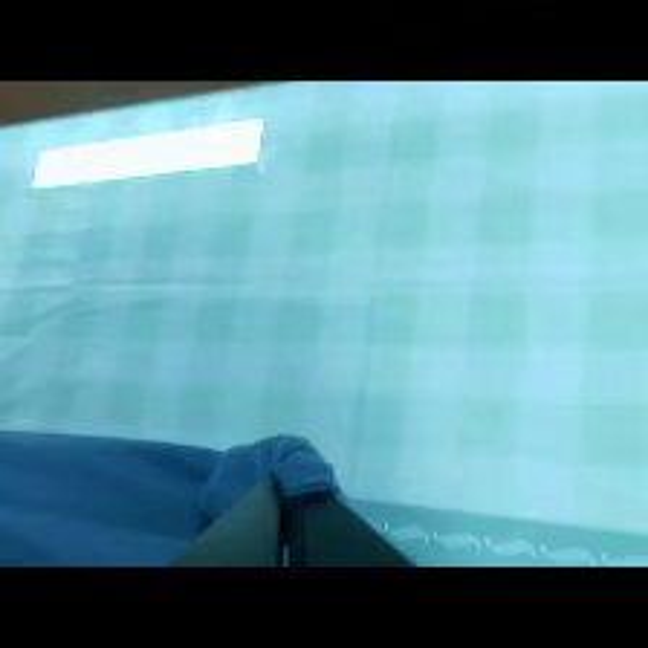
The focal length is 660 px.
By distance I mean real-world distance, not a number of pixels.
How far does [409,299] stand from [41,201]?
418 millimetres

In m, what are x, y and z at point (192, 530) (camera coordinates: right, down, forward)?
(-0.058, 0.112, 0.433)

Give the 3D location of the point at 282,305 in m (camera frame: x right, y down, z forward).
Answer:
(0.001, -0.046, 0.553)

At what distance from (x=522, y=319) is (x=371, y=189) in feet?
0.550

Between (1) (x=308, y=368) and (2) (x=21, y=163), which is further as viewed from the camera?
(2) (x=21, y=163)

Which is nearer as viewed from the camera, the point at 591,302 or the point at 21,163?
the point at 591,302

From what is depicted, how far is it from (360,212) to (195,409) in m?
0.214

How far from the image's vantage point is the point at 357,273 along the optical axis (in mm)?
533

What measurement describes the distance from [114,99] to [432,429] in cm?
48.1

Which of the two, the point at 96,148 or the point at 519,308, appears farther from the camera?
the point at 96,148

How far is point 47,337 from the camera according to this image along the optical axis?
0.646 metres

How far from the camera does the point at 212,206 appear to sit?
61.0 centimetres

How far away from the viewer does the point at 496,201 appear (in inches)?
19.88

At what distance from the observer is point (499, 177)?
0.509 meters

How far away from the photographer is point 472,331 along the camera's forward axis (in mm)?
484

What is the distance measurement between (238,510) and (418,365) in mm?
352

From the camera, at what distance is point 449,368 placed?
483 millimetres

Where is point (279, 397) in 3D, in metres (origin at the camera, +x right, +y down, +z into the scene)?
(-0.002, 0.030, 0.531)

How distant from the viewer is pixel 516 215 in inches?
19.52

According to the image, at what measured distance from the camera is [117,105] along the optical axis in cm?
69.0

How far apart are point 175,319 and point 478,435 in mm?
281
